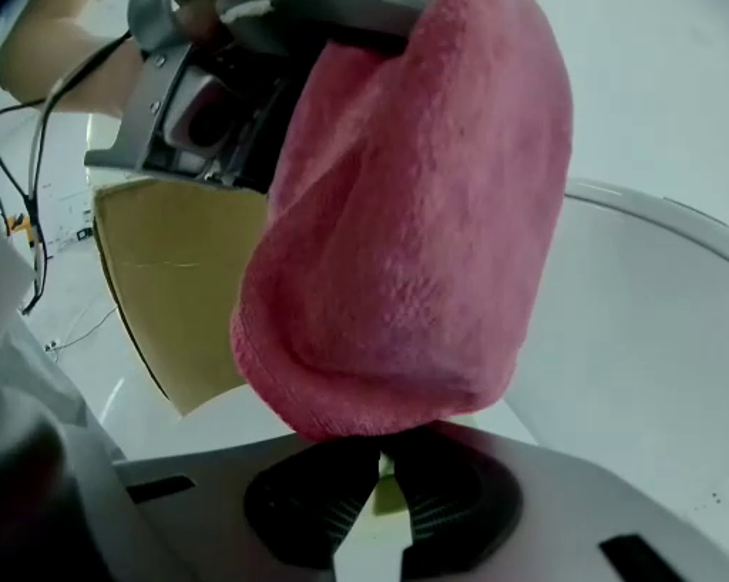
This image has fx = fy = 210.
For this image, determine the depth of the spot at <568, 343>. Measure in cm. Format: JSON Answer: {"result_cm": 18.1}
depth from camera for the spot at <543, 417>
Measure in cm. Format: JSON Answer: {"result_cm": 19.5}
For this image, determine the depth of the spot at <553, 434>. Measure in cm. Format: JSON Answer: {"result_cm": 17.5}
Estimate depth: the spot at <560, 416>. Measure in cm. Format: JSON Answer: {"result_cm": 17.3}
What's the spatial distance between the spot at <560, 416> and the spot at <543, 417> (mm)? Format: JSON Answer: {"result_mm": 26}
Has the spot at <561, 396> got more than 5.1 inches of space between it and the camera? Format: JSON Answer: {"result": true}
